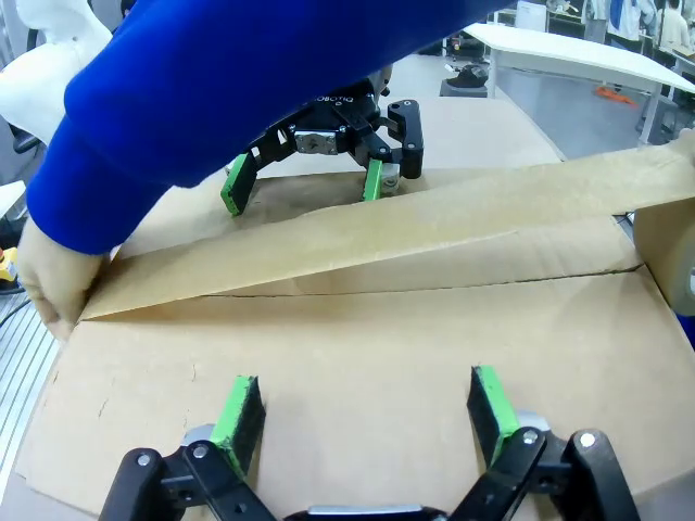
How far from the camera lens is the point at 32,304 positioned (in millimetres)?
546

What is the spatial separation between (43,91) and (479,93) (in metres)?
2.040

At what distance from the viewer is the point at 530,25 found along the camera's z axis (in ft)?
11.246

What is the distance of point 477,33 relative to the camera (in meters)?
1.288

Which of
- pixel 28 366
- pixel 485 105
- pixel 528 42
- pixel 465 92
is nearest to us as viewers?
pixel 28 366

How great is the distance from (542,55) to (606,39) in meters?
4.054

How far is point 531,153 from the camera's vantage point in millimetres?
517

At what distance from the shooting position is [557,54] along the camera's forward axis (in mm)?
1077

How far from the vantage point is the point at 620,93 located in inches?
129.35

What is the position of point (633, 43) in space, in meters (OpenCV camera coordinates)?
(3.270, -2.598, 3.078)

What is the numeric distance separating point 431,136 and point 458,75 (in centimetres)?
178.8

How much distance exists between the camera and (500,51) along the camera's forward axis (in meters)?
1.126

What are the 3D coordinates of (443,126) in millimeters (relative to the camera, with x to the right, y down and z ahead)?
(153, -232, 590)

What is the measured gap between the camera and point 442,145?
0.535m

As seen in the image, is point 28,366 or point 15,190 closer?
point 28,366

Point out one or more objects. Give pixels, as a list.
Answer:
- tape strip (380, 233)

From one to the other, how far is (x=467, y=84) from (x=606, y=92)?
8.657ft

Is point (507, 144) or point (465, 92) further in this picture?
point (465, 92)
